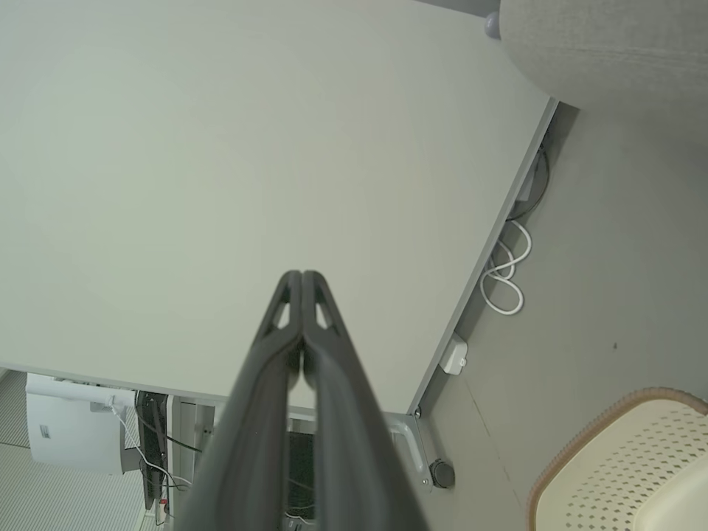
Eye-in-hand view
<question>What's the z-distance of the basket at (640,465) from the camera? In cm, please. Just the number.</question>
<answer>45.0</answer>
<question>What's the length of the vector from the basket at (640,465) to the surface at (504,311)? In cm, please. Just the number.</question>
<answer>41.5</answer>
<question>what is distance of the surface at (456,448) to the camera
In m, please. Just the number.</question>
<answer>0.949</answer>
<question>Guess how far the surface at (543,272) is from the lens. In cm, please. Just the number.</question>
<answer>76.0</answer>
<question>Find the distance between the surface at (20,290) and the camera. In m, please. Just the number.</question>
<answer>0.728</answer>
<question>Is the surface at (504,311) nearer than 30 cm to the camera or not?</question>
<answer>nope</answer>
